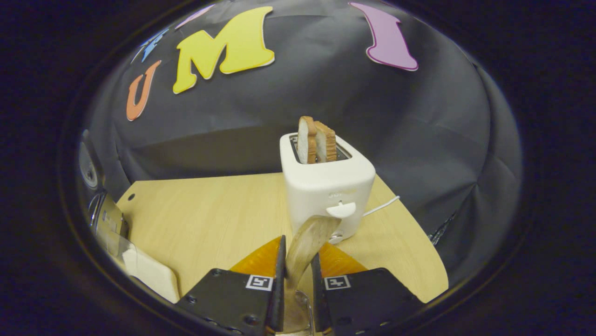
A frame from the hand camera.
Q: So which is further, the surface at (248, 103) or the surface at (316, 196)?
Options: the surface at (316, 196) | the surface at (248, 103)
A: the surface at (248, 103)
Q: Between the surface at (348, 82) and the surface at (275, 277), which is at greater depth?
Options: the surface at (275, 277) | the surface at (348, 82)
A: the surface at (348, 82)
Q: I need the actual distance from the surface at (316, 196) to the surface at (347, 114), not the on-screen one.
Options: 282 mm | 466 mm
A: 282 mm
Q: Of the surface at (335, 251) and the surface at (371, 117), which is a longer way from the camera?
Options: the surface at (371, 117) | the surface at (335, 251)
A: the surface at (371, 117)
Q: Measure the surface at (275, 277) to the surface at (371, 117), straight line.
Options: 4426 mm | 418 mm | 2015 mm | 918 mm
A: 418 mm
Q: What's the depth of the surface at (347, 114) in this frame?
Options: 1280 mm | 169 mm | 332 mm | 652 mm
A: 332 mm
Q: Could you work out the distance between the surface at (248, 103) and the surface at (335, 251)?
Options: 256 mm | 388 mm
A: 388 mm
